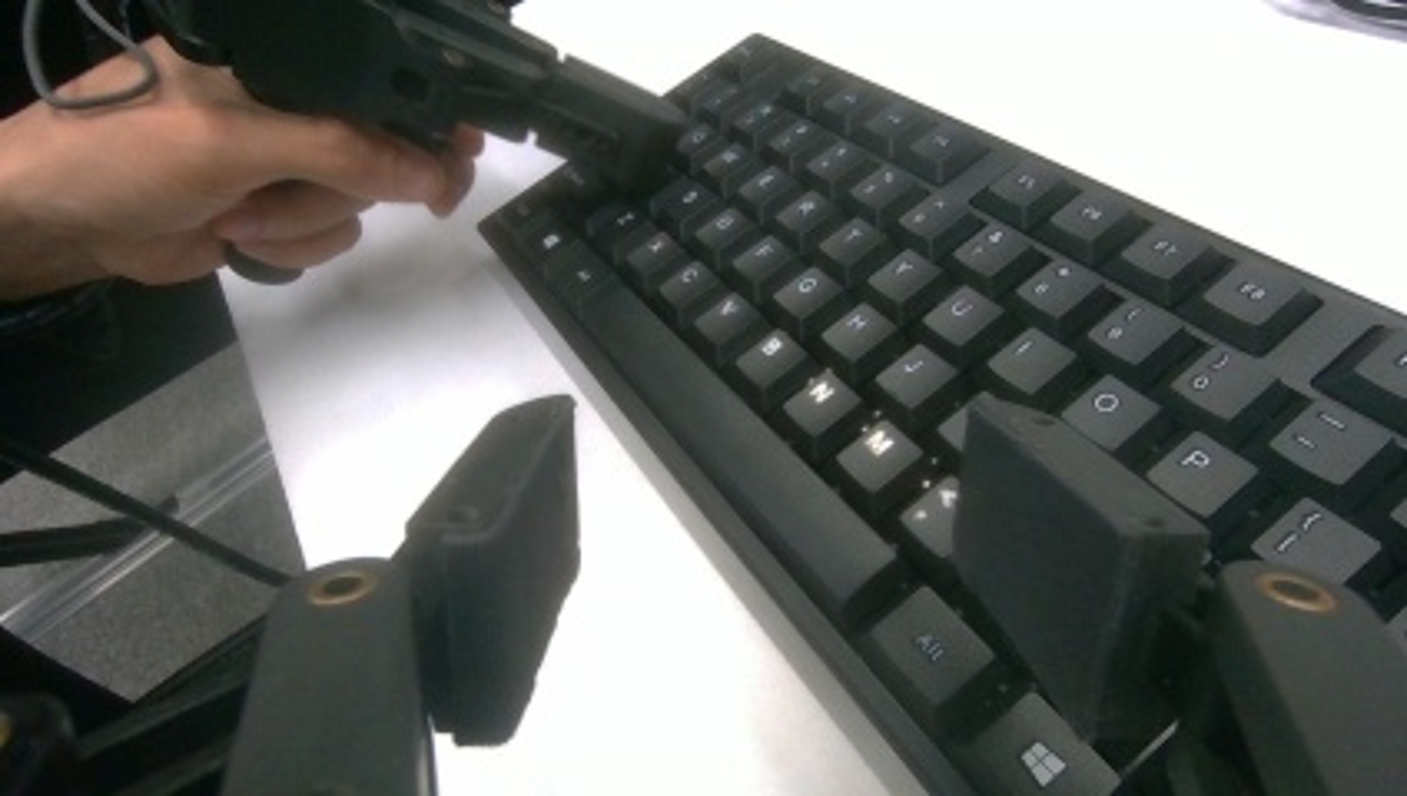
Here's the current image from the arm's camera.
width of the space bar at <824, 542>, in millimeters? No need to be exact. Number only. 17
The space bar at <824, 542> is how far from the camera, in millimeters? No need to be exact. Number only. 144
